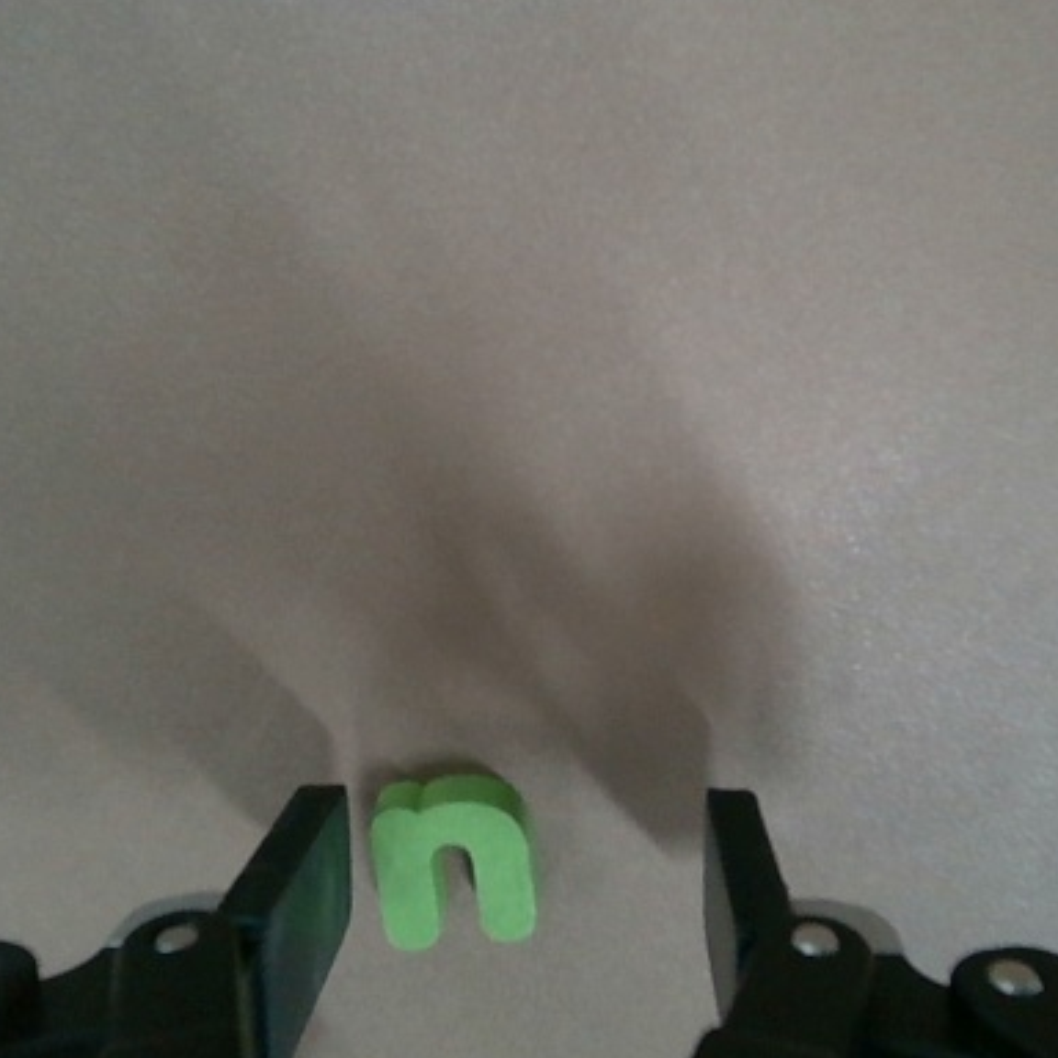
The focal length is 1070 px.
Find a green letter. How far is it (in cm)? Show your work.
Pixel: (475, 811)
Opposite edges: (376, 871), (530, 853)
Size in the image = √((530 − 376)² + (871 − 853)²) = 155 px
Actual size ≈ 2.3 cm
Depth = focal length × actual size / size in the image = 1070 × 2.3 / 155 = 15.9 cm
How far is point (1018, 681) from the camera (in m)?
0.160
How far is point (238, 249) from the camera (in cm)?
14.3
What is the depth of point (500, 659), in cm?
15.7
